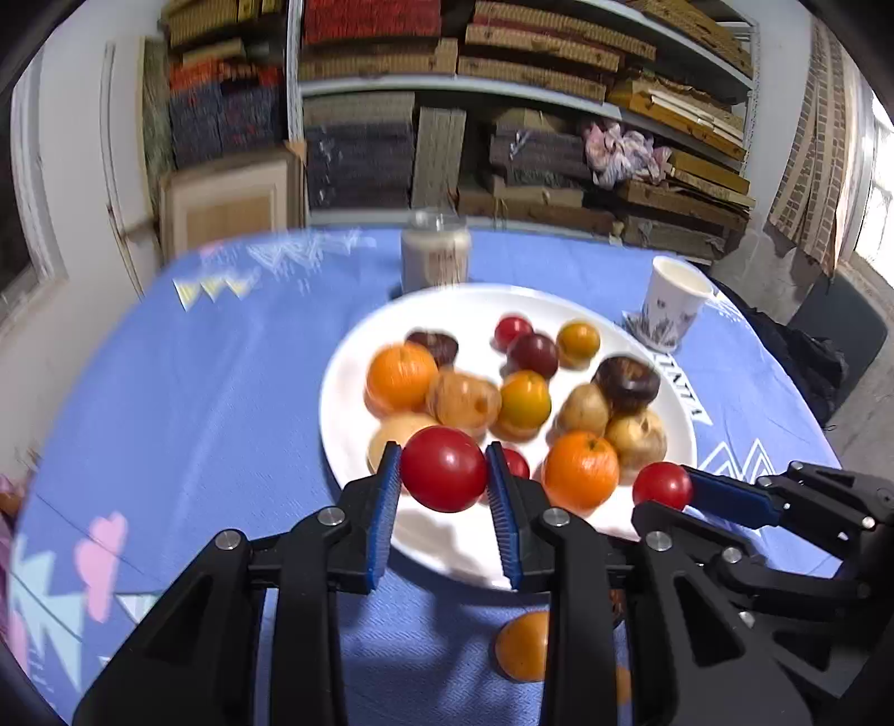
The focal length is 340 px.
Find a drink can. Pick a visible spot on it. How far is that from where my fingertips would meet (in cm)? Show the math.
Where the fingertips would meet: pixel (440, 457), depth ≈ 13.1 cm
Drink can: pixel (436, 254), depth ≈ 28.3 cm
Ahead = object depth - fingertip depth = 28.3 - 13.1 = 15.2 cm
Right of the fingertips ≈ -0.4 cm
Down from the fingertips ≈ -13.2 cm
Distance = √(ahead² + right² + down²) = √(15.2² + (-0.4)² + (-13.2)²) = 20.1 cm
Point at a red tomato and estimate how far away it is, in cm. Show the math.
Location: (441, 455)
Edges: (411, 437), (476, 502)
Size in the image = √((476 - 411)² + (502 - 437)²) = 92 px
Real size ≈ 3.2 cm
Depth = focal length × real size / size in the image = 340 × 3.2 / 92 = 11.8 cm
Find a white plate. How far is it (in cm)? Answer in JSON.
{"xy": [336, 412], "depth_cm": 19.8}
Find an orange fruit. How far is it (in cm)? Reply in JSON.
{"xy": [522, 645], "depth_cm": 11.2}
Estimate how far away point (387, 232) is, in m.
0.44
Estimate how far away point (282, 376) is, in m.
0.26
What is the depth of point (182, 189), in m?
0.90
